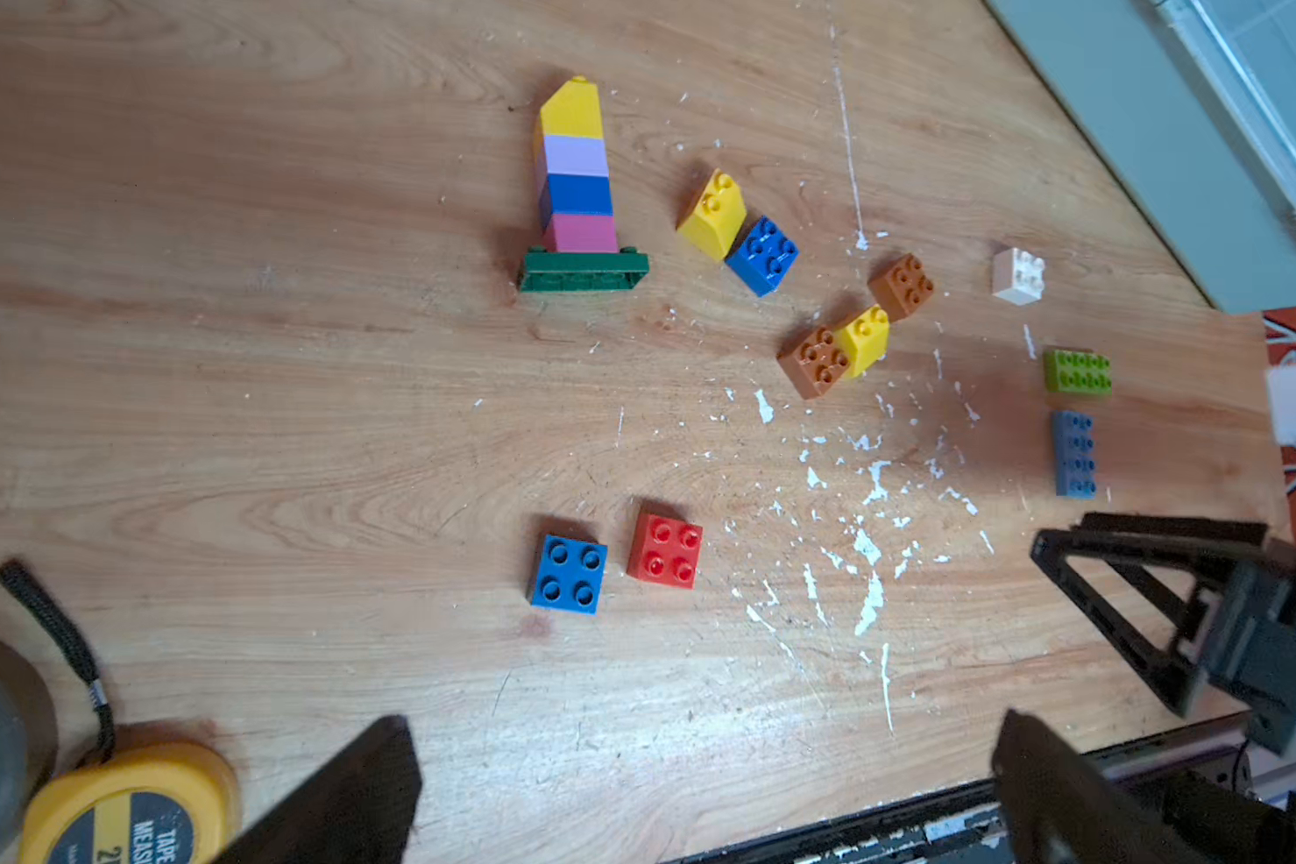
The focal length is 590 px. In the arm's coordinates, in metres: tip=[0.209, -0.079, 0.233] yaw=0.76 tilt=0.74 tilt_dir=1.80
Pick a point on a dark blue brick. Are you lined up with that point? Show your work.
Dark blue brick: pixel (571, 563)
Going straight down, the gripper lands at: (515, 584)
Offset right in the picture ≈ 0.024 m
Offset up in the picture ≈ 0.011 m
Picture right, in the arm's axes = (cos(yaw), sin(yaw)) = (cos(0.76), sin(0.76)) = (0.725, 0.689)
Picture up, in the arm's axes = (-sin(yaw), cos(yaw)) = (-0.689, 0.725)
Move = offset right × picture right + offset up × picture up = 0.024 × (0.725, 0.689) + 0.011 × (-0.689, 0.725) = (0.010, 0.025) m
New position = tip + move = (0.209, -0.079) + (0.010, 0.025) = (0.219, -0.054) m
Length of the move = √(0.010² + 0.025²) = 0.027 m
Lined up (within 0.02 m)? 0.027 ≥ 0.02, so no
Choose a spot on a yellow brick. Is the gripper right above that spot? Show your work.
Yellow brick: pixel (711, 226)
Going straight down, the gripper lands at: (515, 584)
Offset right in the picture ≈ 0.097 m
Offset up in the picture ≈ 0.184 m
Picture right, in the arm's axes = (cos(yaw), sin(yaw)) = (cos(0.76), sin(0.76)) = (0.725, 0.689)
Picture up, in the arm's axes = (-sin(yaw), cos(yaw)) = (-0.689, 0.725)
Move = offset right × picture right + offset up × picture up = 0.097 × (0.725, 0.689) + 0.184 × (-0.689, 0.725) = (-0.056, 0.200) m
New position = tip + move = (0.209, -0.079) + (-0.056, 0.200) = (0.153, 0.121) m
Length of the move = √((-0.056)² + 0.200²) = 0.208 m
Lined up (within 0.02 m)? 0.208 ≥ 0.02, so no
